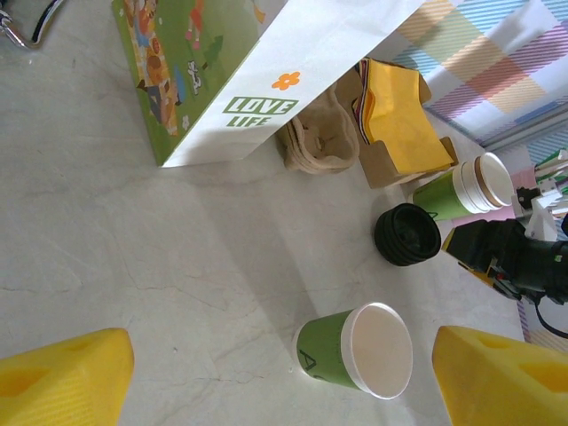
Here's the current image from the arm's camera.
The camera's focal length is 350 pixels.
Is the spot at pixel (x=255, y=380) nearer than 20 cm to the camera or not? (Y/N)
Answer:
N
Is the spot at pixel (x=394, y=107) nearer than 27 cm to the camera or not? (Y/N)
Answer:
N
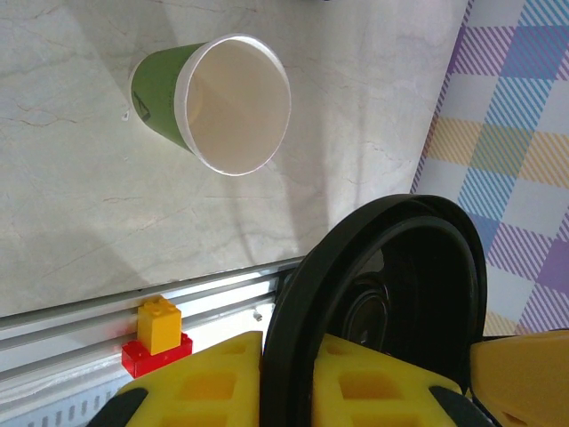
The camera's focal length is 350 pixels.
Is the spot at pixel (x=474, y=107) nearer than 30 cm to the camera or not? (Y/N)
Answer:
N
Is the spot at pixel (x=317, y=325) nearer than 9 cm to the camera or not? (Y/N)
Answer:
Y
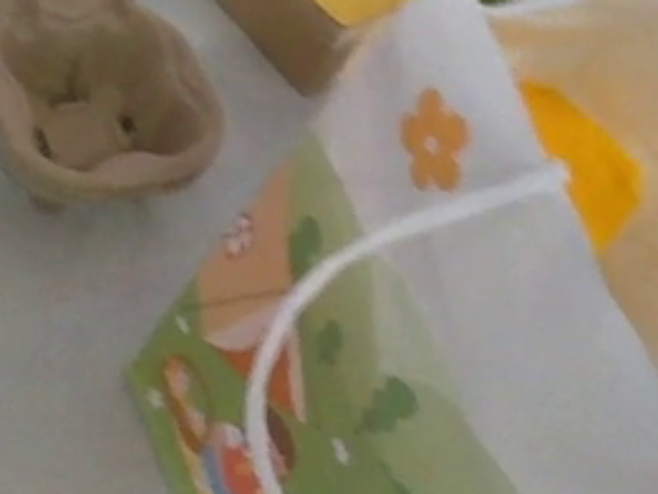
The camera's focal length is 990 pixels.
Is the spot at pixel (x=273, y=185) nearer than 47 cm to the camera or not? (Y/N)
Answer:
Y
Is the spot at pixel (x=359, y=323) nearer than 50 cm to the camera or not? (Y/N)
Answer:
Y
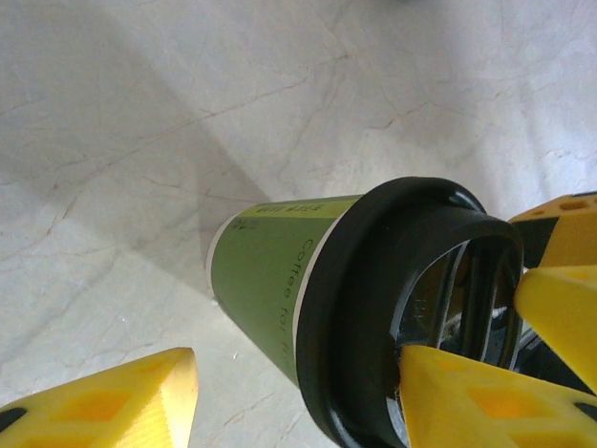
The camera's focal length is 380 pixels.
Is the spot at pixel (x=458, y=350) nearer than 6.4 cm to the camera or not? (Y/N)
Answer:
N
Is the spot at pixel (x=62, y=279) nearer than 20 cm to the camera or not? (Y/N)
Answer:
Y
